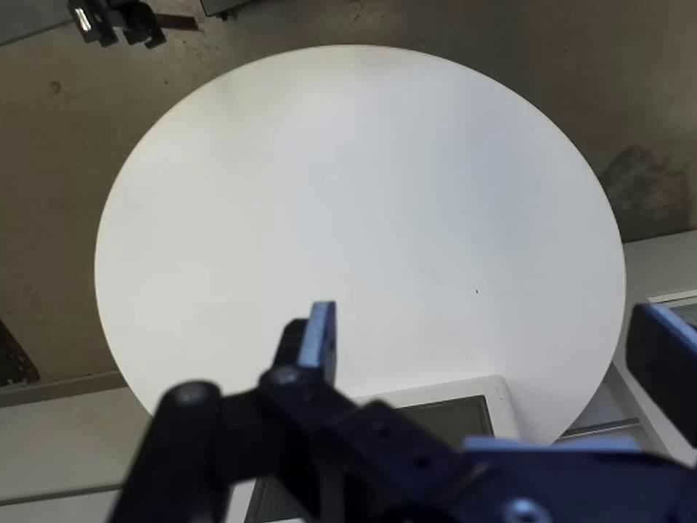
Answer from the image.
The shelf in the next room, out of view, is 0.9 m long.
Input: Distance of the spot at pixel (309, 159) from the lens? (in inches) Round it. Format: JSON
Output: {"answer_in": 33}
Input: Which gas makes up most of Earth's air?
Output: Nitrogen
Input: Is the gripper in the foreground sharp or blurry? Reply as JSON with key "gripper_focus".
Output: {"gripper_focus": "blurry"}
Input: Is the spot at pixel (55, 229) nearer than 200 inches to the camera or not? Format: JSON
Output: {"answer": true}
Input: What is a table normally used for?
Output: A table is normally used for holding things on a flat, raised surface.
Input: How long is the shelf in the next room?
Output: The shelf in the next room is 0.9 m long.
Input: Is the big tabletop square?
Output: No, the big tabletop is round.
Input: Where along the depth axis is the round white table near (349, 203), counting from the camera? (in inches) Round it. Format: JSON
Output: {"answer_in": 34}
